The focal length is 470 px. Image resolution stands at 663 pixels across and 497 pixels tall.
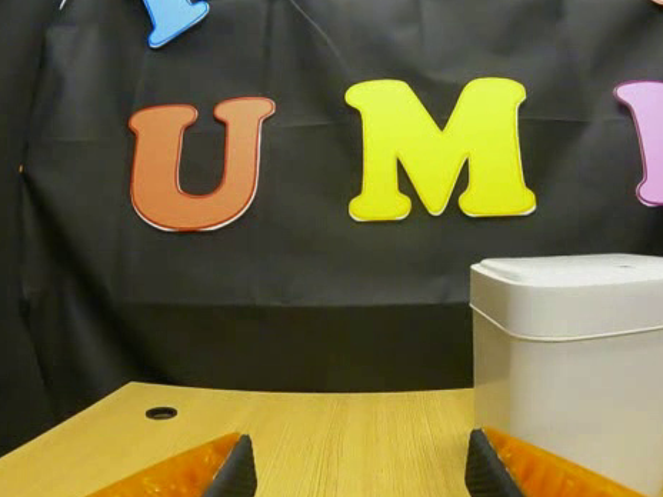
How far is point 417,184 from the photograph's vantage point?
30.29 inches

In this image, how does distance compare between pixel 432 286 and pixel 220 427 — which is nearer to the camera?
pixel 220 427

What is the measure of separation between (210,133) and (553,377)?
0.73m

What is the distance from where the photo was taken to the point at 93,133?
0.79 meters

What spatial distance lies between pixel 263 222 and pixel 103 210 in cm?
31.2

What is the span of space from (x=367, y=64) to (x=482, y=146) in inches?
10.80

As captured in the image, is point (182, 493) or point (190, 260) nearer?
point (182, 493)

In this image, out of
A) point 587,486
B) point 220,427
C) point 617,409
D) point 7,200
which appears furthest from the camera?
point 7,200

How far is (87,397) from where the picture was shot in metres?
0.78

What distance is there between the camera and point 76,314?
2.545 ft

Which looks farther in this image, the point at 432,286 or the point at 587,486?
the point at 432,286

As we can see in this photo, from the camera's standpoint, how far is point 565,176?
0.75 metres

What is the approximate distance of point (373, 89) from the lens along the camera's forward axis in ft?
2.58

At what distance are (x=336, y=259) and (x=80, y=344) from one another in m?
0.53

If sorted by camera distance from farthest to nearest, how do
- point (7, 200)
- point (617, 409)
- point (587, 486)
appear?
point (7, 200) → point (617, 409) → point (587, 486)

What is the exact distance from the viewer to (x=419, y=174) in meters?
0.77

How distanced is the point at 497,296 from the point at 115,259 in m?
0.69

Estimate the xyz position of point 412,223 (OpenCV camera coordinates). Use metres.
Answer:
(0.136, -0.048, 0.764)

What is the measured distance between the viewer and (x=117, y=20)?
0.80 metres

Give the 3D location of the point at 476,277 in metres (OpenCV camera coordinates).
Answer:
(0.129, 0.030, 0.393)

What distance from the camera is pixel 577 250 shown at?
739 millimetres

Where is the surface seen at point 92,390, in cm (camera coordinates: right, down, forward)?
(-47.8, 31.4, 77.6)

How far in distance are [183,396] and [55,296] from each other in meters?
0.35
